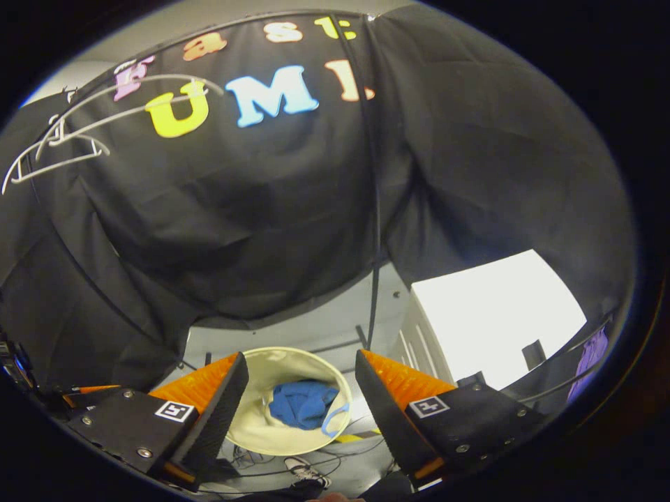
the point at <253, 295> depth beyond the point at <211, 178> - 28 centimeters
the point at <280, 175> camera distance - 82 centimeters
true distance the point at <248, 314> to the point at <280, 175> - 79 centimeters
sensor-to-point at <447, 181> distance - 86 centimeters
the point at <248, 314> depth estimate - 105 centimeters
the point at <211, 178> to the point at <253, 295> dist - 65 centimeters
